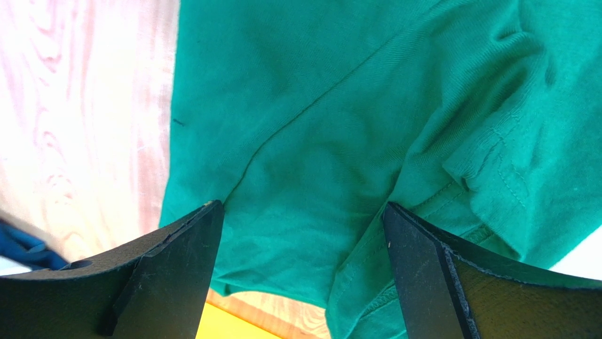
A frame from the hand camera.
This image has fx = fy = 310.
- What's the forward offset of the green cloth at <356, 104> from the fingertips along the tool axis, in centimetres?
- About 2.4 centimetres, forward only.
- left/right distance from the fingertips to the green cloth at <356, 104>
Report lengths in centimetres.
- 2.2 centimetres to the right, approximately.
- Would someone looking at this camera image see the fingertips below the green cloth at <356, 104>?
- Yes.
